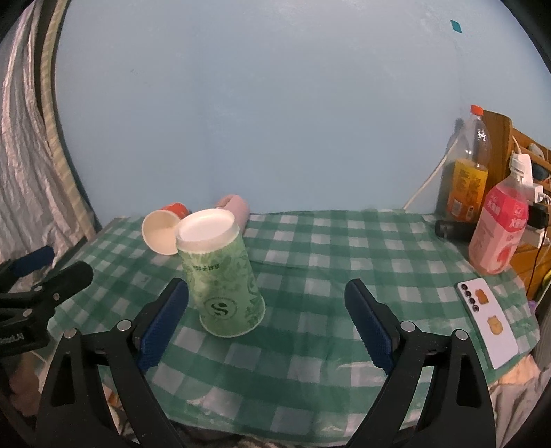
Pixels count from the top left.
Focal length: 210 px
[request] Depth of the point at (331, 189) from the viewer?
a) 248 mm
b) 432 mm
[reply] b)
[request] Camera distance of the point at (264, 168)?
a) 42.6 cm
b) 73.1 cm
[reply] a)
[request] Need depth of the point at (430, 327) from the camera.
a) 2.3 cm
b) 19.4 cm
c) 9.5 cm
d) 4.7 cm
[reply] b)
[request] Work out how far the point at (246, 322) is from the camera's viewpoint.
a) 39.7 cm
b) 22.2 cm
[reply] b)
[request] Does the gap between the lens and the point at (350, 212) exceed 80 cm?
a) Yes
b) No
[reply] b)
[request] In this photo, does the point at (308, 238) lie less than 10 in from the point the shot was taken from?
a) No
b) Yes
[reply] a)
